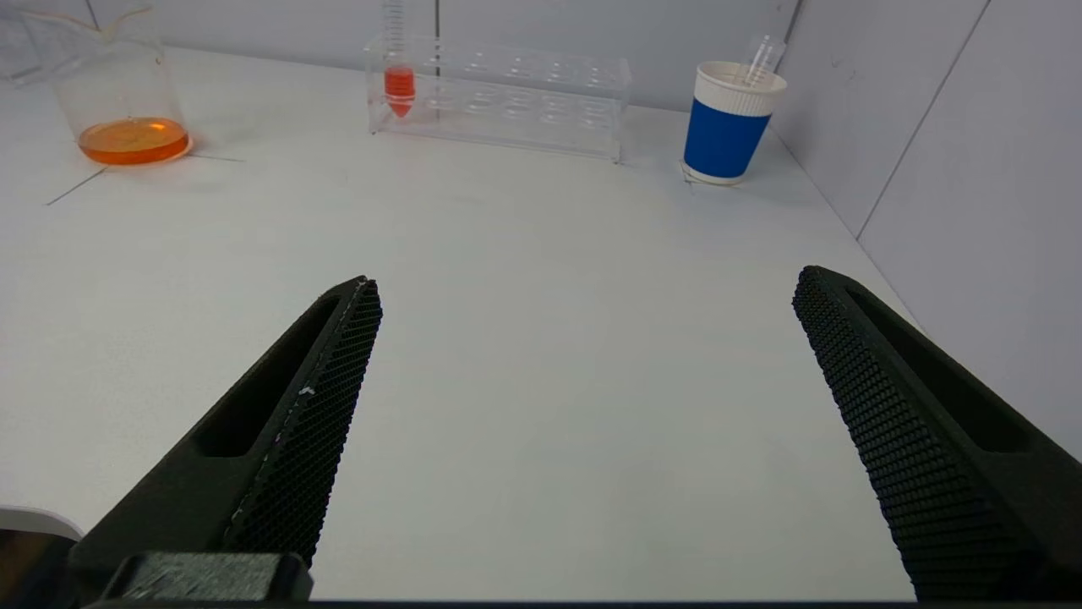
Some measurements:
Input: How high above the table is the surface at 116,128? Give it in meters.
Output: It's 0.028 m up.
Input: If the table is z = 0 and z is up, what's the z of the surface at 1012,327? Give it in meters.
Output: It's 0.045 m up.
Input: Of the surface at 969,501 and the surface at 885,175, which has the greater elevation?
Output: It's the surface at 969,501.
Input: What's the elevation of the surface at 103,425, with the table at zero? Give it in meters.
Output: Its height is 0.000 m.
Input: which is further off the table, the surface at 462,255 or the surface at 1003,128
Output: The surface at 1003,128 is higher.
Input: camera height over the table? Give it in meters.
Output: It's 0.210 m up.
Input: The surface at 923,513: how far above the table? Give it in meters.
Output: It's 0.142 m up.
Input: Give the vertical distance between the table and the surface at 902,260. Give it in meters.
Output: Its height is 0.019 m.
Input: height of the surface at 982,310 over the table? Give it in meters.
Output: Its height is 0.039 m.
